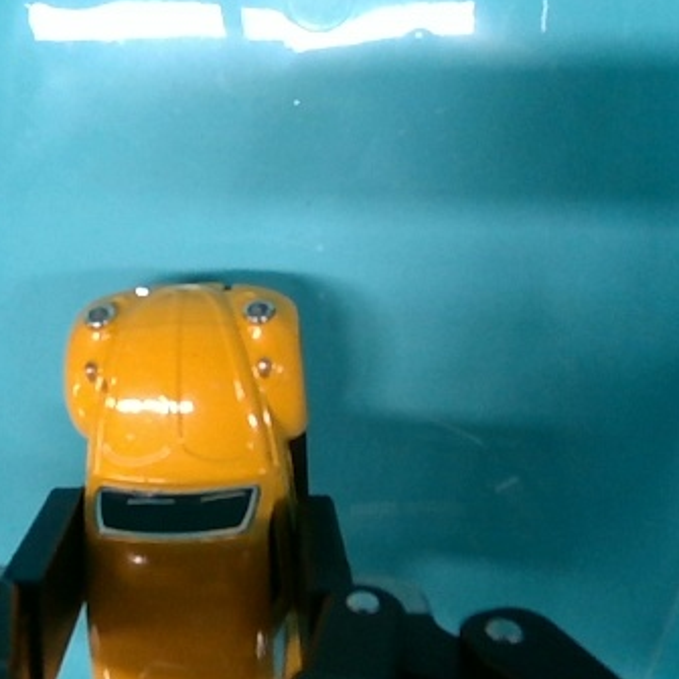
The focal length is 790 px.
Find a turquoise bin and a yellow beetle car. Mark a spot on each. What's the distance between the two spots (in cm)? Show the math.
Turquoise bin: at (487, 65), depth ≈ 16.3 cm
Yellow beetle car: at (185, 380), depth ≈ 14.6 cm
Difference across the image ≈ 8.8 cm
Depth difference = 16.3 - 14.6 = 1.7 cm
Distance = sqrt(difference across the image^2 + depth difference^2) = sqrt(8.8^2 + 1.7^2) = 9.0 cm
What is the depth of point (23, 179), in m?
0.19
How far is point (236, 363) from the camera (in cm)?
14.7
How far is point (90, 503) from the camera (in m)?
0.14
